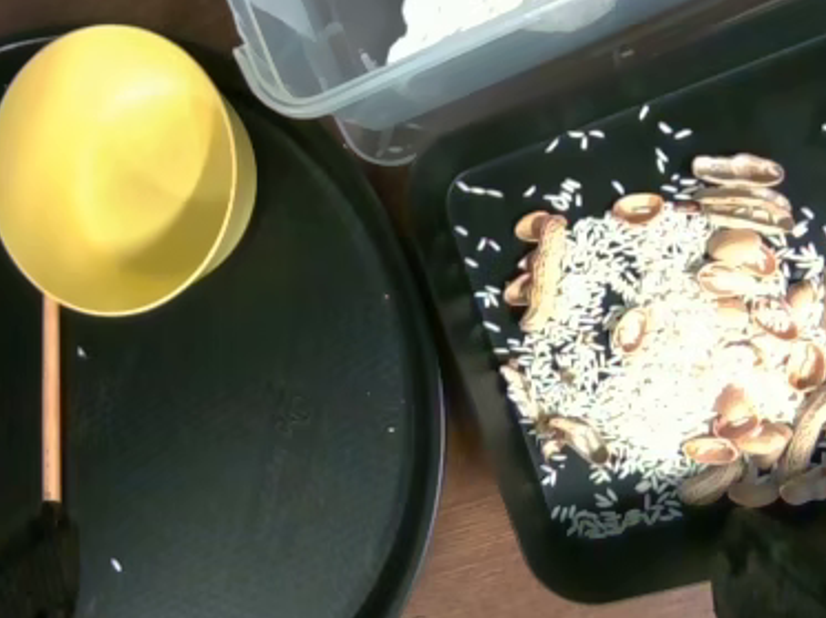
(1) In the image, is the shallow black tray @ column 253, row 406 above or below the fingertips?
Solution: above
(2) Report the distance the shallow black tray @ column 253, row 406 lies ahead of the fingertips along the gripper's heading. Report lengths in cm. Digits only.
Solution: 20.9
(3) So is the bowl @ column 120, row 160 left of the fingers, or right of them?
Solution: left
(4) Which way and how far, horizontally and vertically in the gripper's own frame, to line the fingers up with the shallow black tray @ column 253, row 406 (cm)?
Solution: left: 6.6, down: 12.2
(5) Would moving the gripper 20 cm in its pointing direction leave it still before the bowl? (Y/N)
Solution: Y
